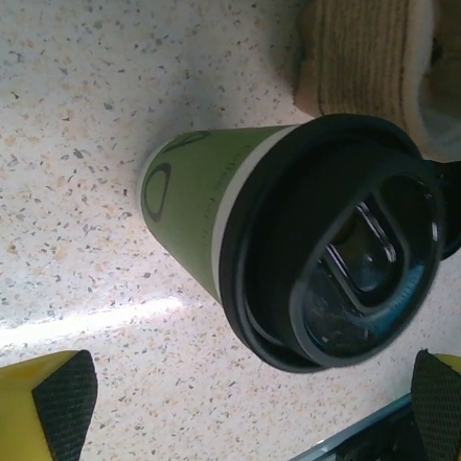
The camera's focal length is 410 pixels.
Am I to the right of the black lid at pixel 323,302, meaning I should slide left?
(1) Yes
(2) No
2
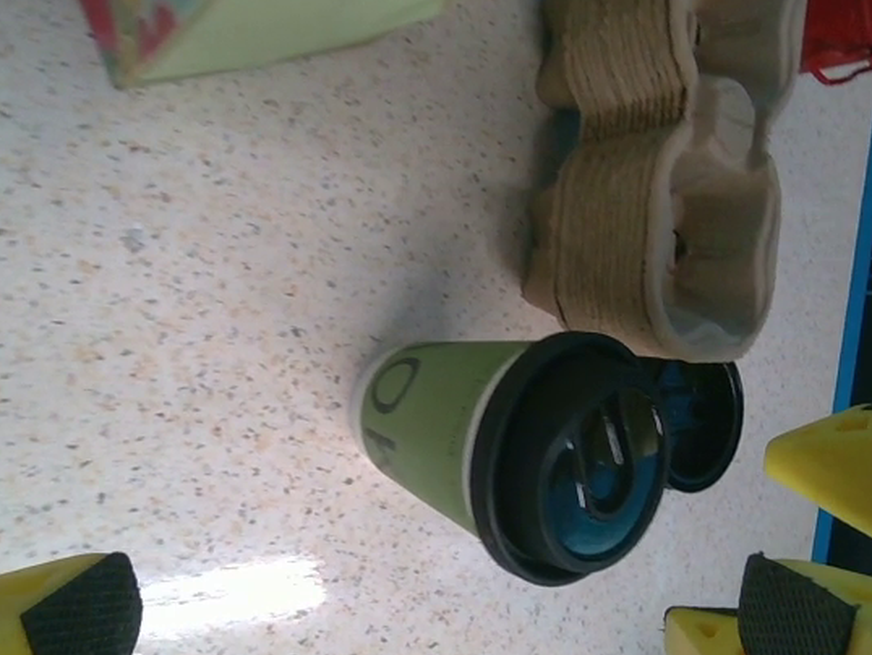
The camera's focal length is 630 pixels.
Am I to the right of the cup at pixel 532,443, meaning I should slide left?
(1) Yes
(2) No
2
